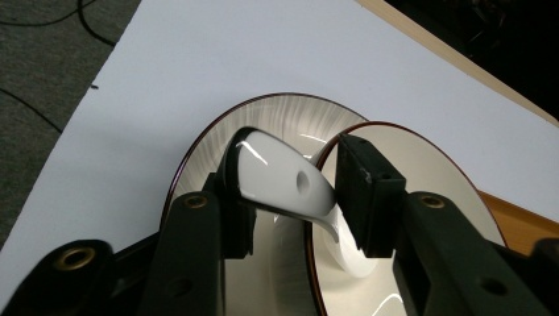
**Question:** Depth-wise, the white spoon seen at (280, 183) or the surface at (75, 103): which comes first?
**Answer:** the white spoon seen at (280, 183)

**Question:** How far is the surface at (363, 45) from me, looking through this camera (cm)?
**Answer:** about 29.2 cm

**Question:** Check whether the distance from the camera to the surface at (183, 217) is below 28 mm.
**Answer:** no

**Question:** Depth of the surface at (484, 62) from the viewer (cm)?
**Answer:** about 114.1 cm

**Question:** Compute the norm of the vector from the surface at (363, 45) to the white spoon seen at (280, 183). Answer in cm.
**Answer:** about 26.2 cm

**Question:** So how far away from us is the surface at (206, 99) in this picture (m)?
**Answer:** about 0.178 m

